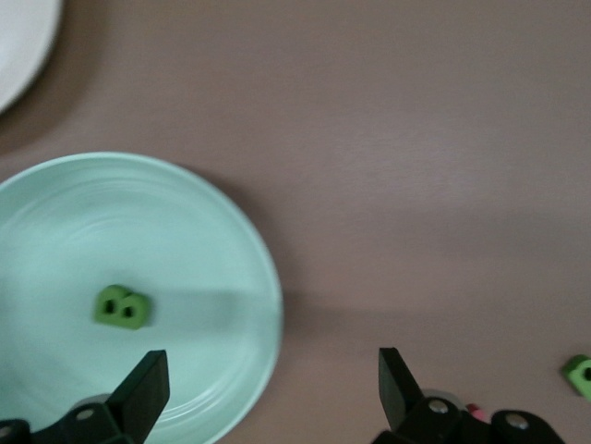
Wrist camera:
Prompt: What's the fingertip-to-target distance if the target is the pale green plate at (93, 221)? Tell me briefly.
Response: Estimated at 14.7 cm.

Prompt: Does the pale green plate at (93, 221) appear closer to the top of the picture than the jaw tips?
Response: Yes.

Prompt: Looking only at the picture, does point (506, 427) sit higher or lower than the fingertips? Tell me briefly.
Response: In the picture, point (506, 427) appears lower than the fingertips.

